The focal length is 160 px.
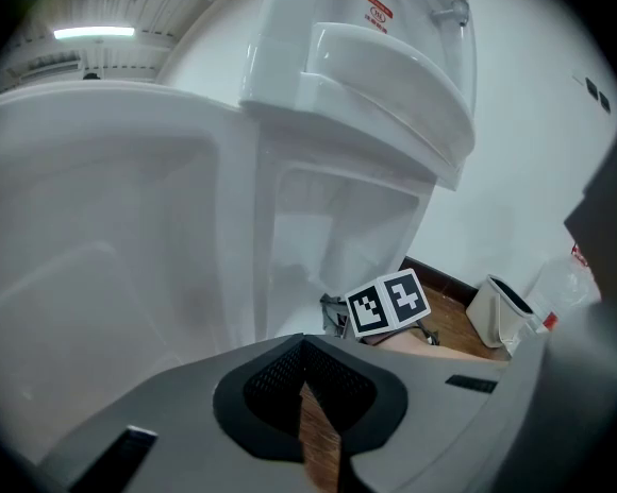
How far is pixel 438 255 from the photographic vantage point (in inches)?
23.53

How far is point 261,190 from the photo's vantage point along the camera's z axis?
0.338ft

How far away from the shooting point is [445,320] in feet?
1.661

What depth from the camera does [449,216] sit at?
536mm

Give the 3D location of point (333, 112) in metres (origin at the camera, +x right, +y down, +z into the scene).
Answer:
(0.013, -0.071, 0.070)

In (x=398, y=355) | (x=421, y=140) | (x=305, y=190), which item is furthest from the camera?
(x=305, y=190)

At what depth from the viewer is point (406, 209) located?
247 mm

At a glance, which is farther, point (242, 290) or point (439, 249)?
point (439, 249)

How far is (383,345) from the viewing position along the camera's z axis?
180mm

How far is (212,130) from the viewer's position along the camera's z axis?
0.057 m

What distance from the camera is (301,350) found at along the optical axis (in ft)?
0.305

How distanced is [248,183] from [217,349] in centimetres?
14.9

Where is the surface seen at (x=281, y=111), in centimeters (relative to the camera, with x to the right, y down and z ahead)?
(-1.3, -6.9, 6.8)

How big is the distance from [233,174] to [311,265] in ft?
1.162

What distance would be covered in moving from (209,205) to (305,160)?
79 millimetres

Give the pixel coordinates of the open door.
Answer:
(105, 218)

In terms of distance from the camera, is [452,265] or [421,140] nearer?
[421,140]

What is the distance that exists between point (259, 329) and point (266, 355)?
107mm
